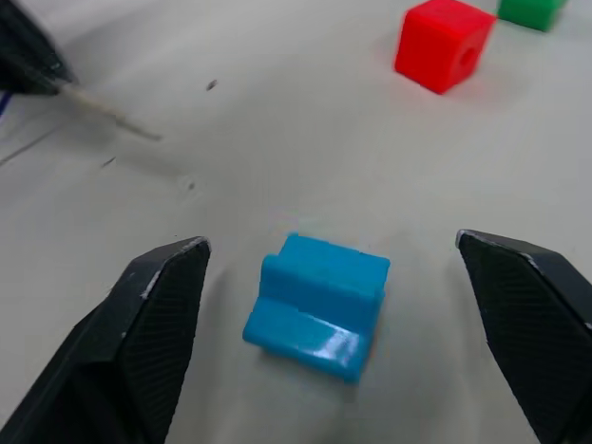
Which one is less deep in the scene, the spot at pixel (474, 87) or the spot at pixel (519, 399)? I'd say the spot at pixel (519, 399).
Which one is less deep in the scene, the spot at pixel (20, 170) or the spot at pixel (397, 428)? I'd say the spot at pixel (397, 428).
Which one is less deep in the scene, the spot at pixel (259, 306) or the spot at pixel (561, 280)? I'd say the spot at pixel (561, 280).
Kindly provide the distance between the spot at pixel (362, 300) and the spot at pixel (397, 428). I'd say 3.3 centimeters.
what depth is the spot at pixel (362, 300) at About 8.8 centimeters.
